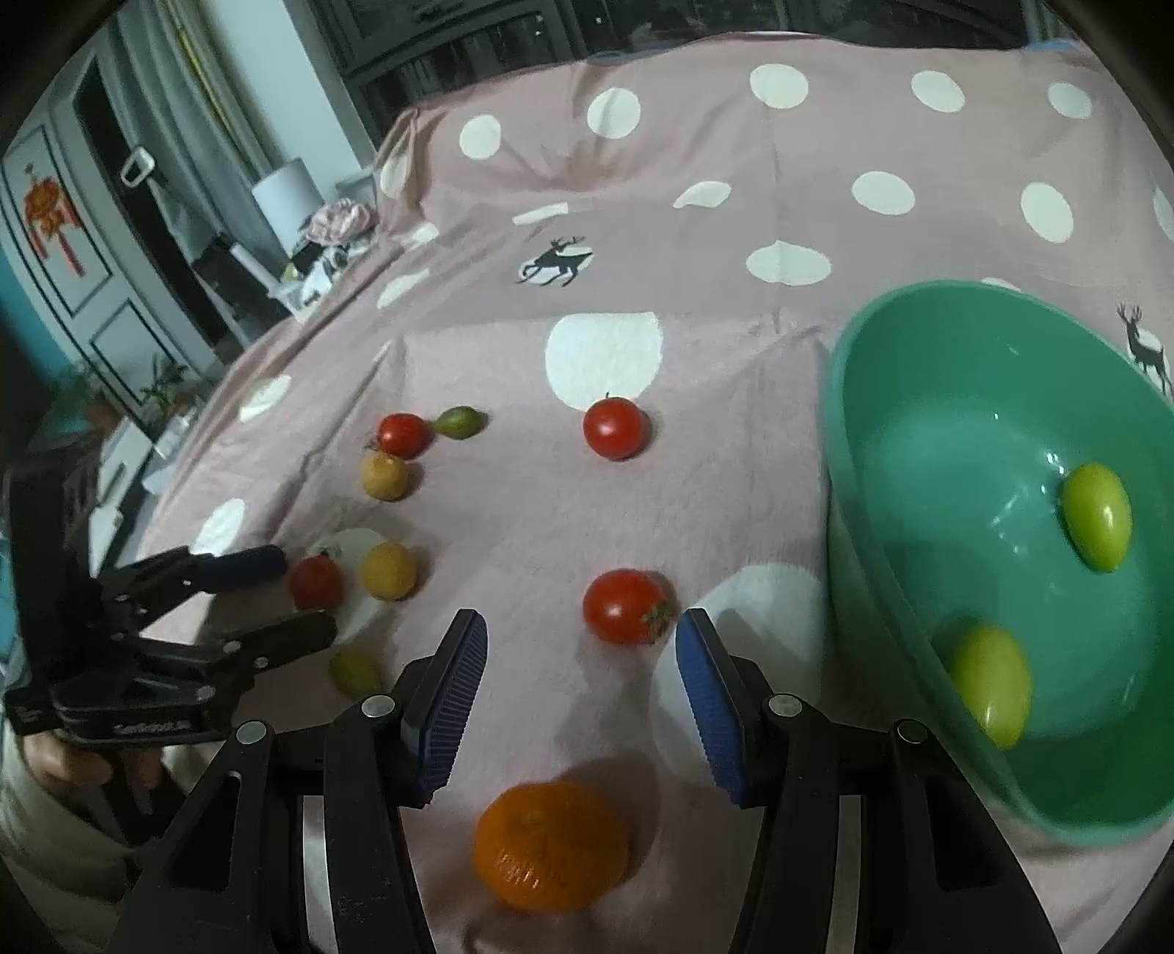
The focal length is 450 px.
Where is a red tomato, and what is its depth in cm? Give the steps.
Pixel: (625, 604)
Edges: (582, 606), (670, 606)
Size in the image = 670 - 582 = 88 px
Physical size ≈ 3.0 cm
Distance from the camera = focal length · physical size / size in the image = 450 · 3.0 / 88 = 15.3 cm
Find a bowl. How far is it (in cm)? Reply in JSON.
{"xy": [963, 398], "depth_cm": 15.1}
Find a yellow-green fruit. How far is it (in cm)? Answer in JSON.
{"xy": [389, 568], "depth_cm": 18.9}
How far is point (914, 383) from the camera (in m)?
0.151
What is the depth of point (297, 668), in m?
0.185
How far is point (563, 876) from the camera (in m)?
0.086
